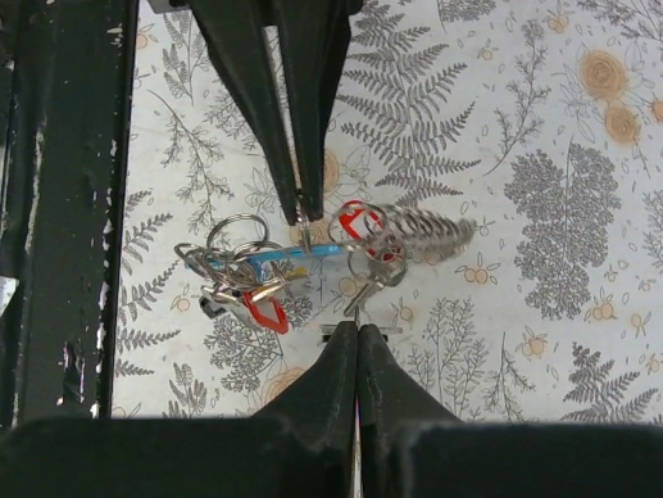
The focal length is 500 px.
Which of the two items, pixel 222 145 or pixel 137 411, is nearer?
pixel 137 411

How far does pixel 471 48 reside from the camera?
362mm

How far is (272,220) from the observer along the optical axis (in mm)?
323

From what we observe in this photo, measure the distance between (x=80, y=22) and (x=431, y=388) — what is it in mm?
323

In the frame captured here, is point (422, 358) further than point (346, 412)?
Yes

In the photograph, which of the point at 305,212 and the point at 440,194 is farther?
the point at 440,194

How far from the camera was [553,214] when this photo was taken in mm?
345

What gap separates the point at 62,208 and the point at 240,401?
0.158 m

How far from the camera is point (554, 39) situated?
371 mm

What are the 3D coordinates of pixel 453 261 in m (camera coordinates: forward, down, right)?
(0.332, 0.008, 0.081)

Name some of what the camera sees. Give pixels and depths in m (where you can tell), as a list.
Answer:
- silver key (369,286)
- light blue tag (282,254)
- keyring (427,231)
- black rail (36,216): 0.309 m

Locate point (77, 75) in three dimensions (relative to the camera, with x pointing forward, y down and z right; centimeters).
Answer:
(32.6, -10.8, -15.8)

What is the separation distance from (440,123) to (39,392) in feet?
0.986

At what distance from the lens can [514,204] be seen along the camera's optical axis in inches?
13.52

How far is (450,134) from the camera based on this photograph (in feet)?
1.141

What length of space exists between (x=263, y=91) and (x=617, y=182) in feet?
1.018

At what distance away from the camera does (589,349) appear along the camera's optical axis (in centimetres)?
33.1

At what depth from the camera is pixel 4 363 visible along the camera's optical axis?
29.0 centimetres
